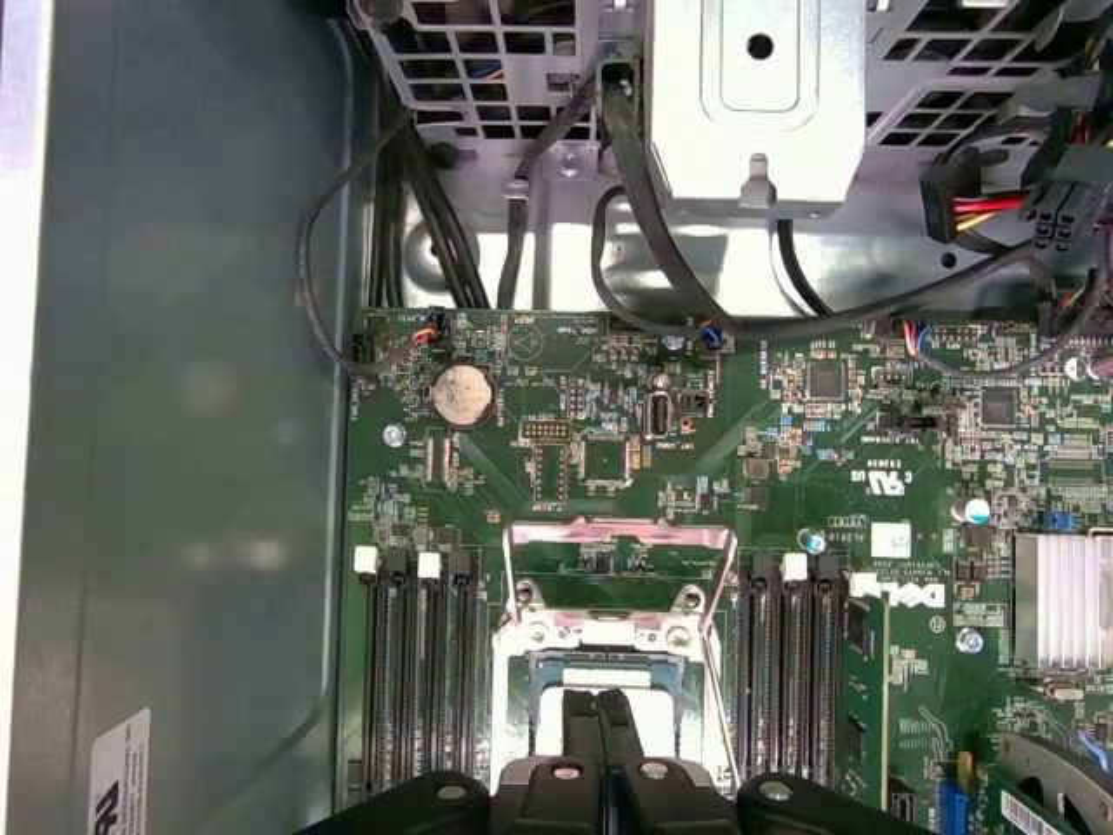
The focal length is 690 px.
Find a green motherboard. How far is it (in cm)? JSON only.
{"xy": [821, 503], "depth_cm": 23.1}
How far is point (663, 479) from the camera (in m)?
0.233
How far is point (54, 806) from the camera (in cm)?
10.8
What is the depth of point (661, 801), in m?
0.097
